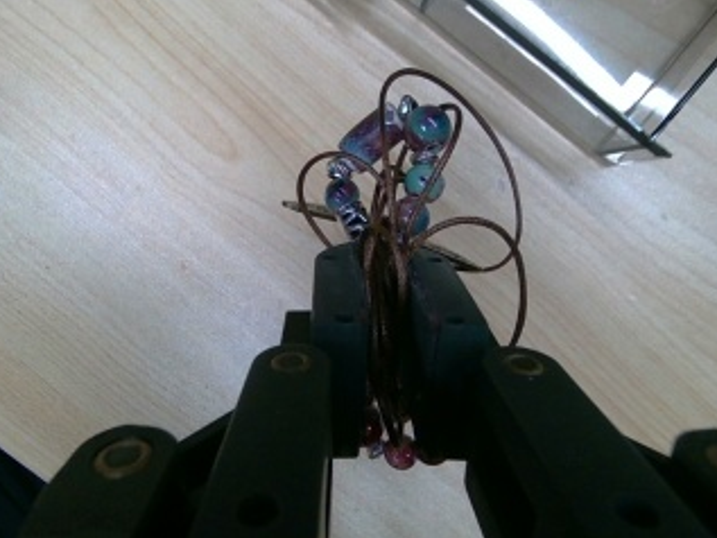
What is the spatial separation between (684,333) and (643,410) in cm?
3.0

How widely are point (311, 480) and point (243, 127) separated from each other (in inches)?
5.20

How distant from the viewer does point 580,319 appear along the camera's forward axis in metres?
0.168

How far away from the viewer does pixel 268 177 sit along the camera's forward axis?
0.161 metres

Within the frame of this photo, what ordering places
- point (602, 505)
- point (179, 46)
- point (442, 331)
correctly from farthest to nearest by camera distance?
point (179, 46), point (442, 331), point (602, 505)

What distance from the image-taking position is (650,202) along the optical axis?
16.4 cm

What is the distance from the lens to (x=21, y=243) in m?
0.162

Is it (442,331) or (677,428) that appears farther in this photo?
(677,428)

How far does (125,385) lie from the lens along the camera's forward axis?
0.168m

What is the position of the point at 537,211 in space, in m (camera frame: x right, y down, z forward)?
(0.059, -0.019, 0.164)

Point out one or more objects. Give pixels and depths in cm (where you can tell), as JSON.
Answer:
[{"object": "wooden table", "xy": [89, 168], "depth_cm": 16.0}, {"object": "beaded wire bracelet", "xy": [403, 168]}]

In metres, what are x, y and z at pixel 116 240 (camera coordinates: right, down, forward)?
(-0.082, -0.010, 0.162)

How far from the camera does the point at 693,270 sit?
6.58 inches

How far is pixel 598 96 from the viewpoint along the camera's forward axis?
0.426 feet

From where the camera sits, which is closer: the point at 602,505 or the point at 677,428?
the point at 602,505

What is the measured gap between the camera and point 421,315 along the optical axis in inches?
3.26

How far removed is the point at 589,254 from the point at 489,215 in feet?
0.117

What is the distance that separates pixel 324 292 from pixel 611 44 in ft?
0.444
